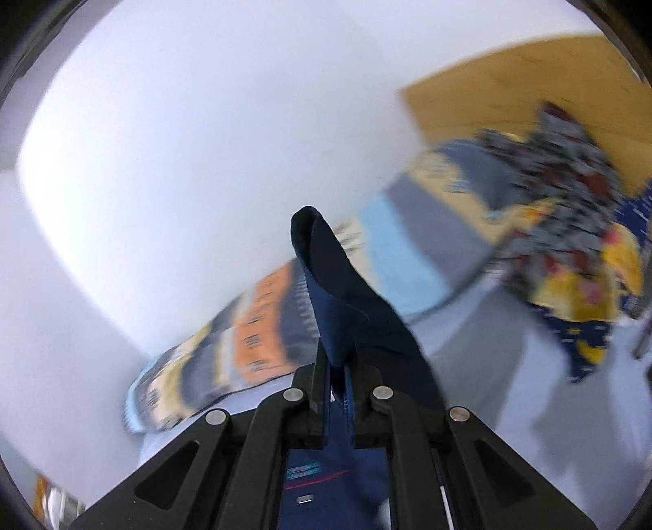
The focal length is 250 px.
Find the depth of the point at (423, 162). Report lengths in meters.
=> 0.523
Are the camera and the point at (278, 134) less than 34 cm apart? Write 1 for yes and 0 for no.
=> 0
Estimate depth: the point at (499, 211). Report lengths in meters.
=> 0.348
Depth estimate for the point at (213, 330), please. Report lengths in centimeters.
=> 89.0
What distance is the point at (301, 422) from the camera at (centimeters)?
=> 7.2
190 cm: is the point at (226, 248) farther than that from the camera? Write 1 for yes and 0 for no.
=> 0
